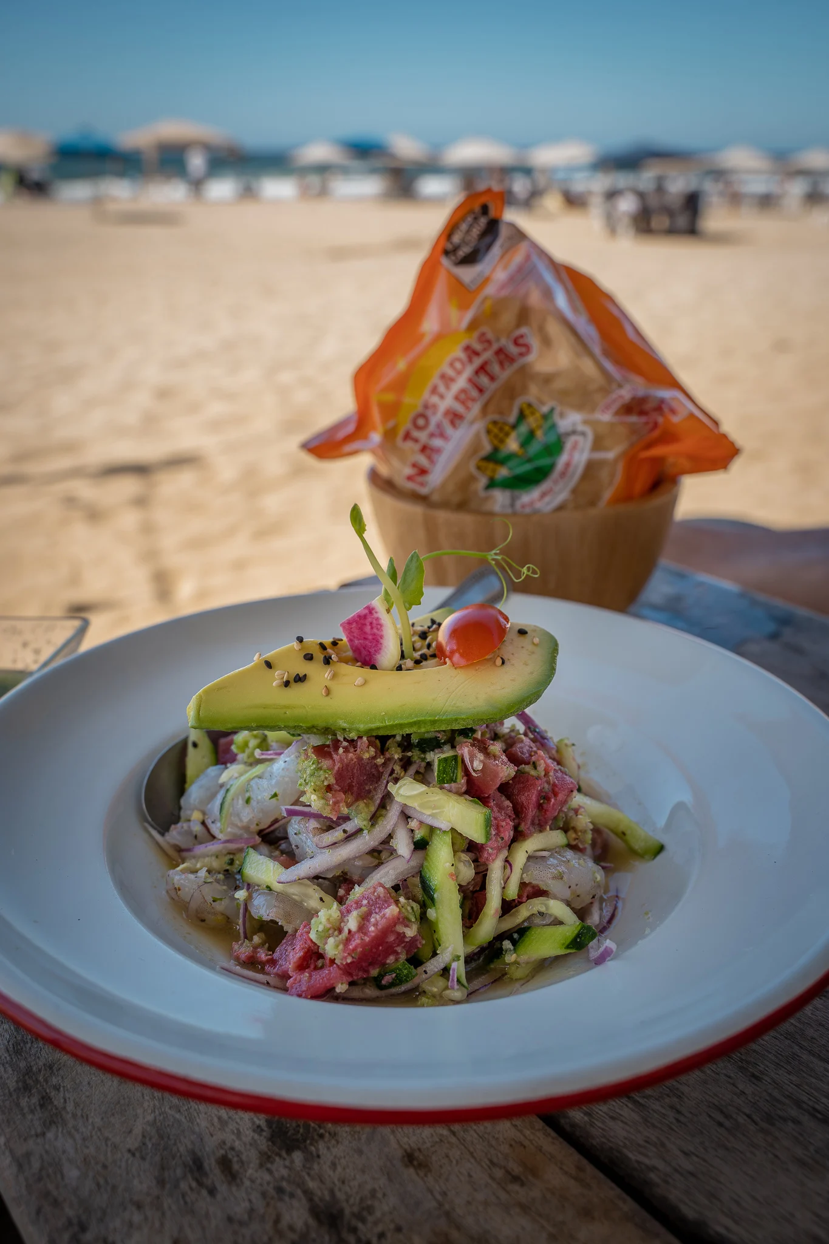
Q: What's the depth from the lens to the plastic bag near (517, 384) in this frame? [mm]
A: about 545 mm
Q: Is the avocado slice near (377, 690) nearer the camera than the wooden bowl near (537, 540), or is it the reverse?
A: the avocado slice
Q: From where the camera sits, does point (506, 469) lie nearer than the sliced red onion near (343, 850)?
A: no
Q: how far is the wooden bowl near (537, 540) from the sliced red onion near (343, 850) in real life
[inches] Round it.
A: about 7 in
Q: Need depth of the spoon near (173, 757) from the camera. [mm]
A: about 437 mm
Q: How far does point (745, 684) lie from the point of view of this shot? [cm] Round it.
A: about 43 cm
